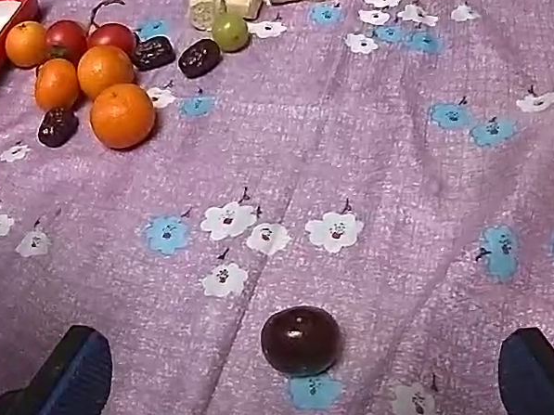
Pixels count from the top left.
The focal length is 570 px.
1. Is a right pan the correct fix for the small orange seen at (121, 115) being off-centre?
no
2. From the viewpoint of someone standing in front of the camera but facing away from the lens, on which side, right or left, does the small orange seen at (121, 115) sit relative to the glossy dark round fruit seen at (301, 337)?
left
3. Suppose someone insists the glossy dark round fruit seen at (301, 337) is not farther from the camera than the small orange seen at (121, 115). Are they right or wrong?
right
